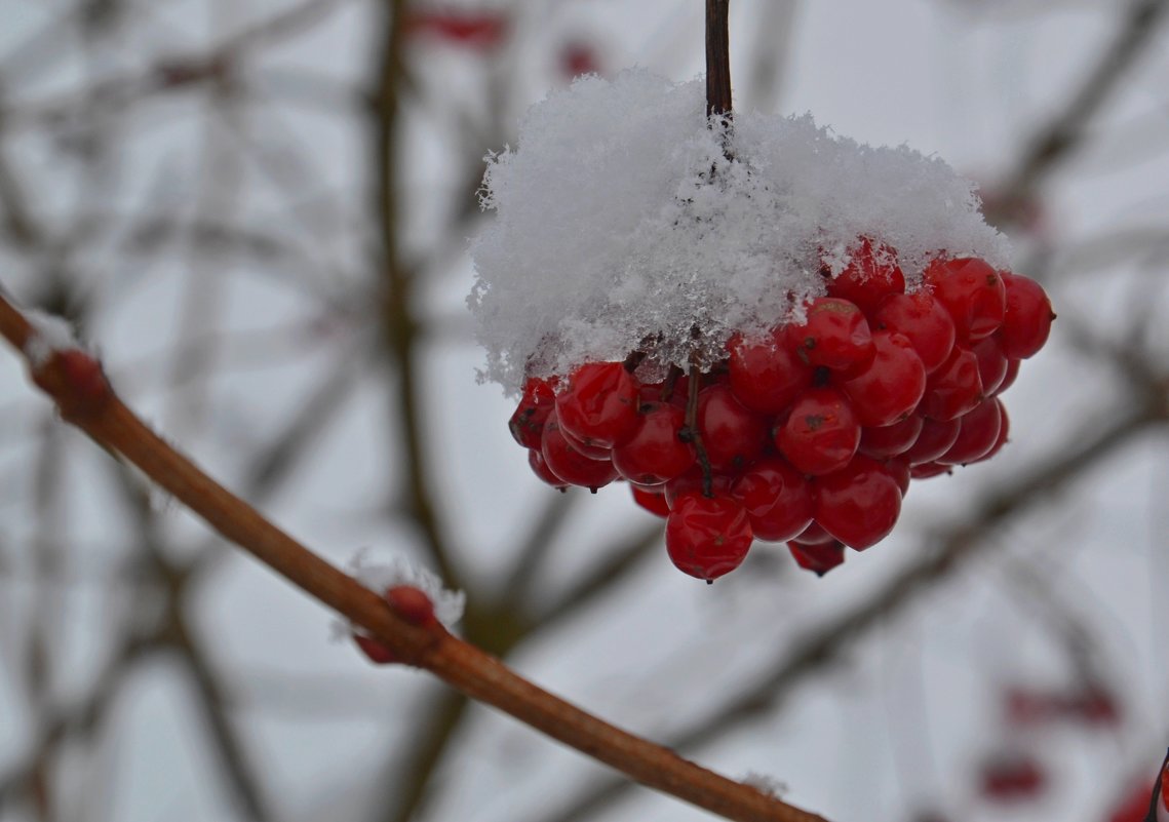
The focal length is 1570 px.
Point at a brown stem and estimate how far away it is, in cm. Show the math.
Position in the image: (695, 430)
Edges: (690, 363), (707, 496)
Apparent size = sqrt((707 - 690)^2 + (496 - 363)^2) = 134 px
Physical size ≈ 1.3 cm
Distance from the camera = focal length * physical size / apparent size = 1570 * 1.3 / 134 = 15.2 cm
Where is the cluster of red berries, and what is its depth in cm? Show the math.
Position in the image: (800, 413)
Edges: (543, 478), (1043, 338)
Apparent size = sqrt((1043 - 543)^2 + (478 - 338)^2) = 519 px
Physical size ≈ 5.2 cm
Distance from the camera = focal length * physical size / apparent size = 1570 * 5.2 / 519 = 15.7 cm
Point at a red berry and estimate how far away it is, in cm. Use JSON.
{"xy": [888, 383], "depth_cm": 15.0}
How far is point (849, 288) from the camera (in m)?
0.16
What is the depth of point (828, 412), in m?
0.15
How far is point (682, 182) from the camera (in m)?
0.16
